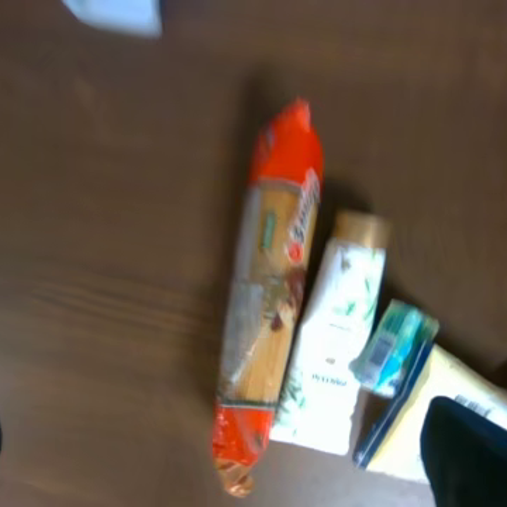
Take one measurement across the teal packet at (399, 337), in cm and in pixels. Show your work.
Actual size ≈ 7.9 cm
Edge pixels: (366, 389), (419, 309)
Size in pixels = sqrt((419 - 366)^2 + (389 - 309)^2) = 96 px
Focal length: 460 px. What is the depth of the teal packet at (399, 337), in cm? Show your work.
Distance = focal length * actual size / size in pixels = 460 * 7.9 / 96 = 37.9 cm
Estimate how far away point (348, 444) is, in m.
0.41
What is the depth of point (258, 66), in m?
0.44
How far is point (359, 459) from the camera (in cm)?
41.4
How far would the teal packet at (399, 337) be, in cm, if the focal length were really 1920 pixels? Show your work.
Distance = focal length * actual size / size in pixels = 1920 * 7.9 / 96 = 158.0 cm
